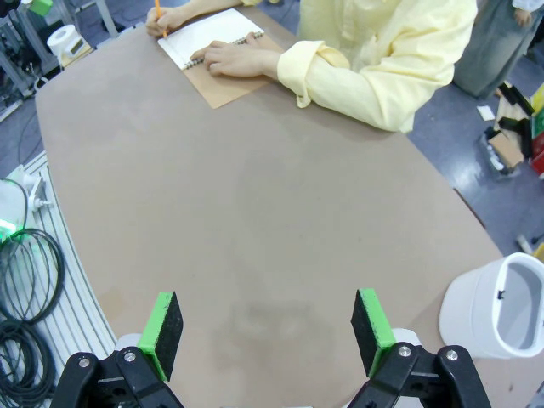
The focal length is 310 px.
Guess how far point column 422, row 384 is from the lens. Maybe 0.081 m.
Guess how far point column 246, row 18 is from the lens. Maybe 0.641 m.
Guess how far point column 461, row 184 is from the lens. Maybe 1.522 m.
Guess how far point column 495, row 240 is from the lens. Maybe 1.411 m.
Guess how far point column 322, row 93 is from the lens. Maybe 0.498 m.
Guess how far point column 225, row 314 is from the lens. Maybe 0.412 m.
